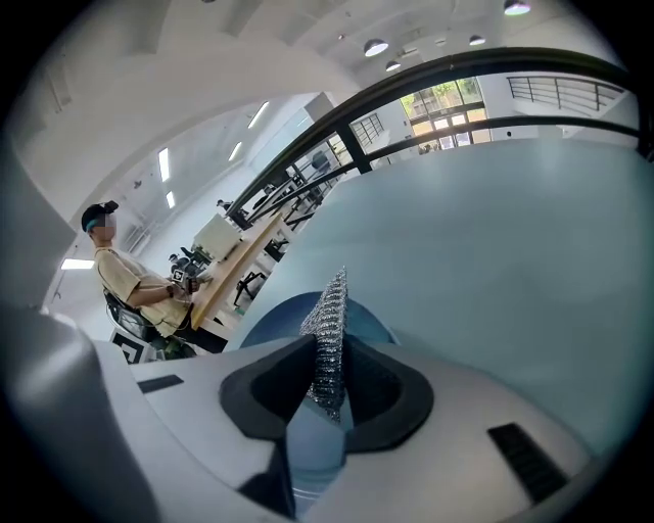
1. Which of point (254, 179) and point (227, 347) is at the front, depth-wise?
A: point (227, 347)
B: point (254, 179)
A
2. what is distance of point (264, 304) to the camera
A: 32 centimetres
B: 51 centimetres
C: 20 centimetres
D: 12 centimetres
A
3. Find the real distance, not the image one, between point (227, 347) and point (328, 116).
A: 138 centimetres
B: 82 centimetres
B
4. How much further away from here is point (328, 116) than point (349, 249)?
A: 20 centimetres
B: 10 centimetres
C: 39 centimetres
A
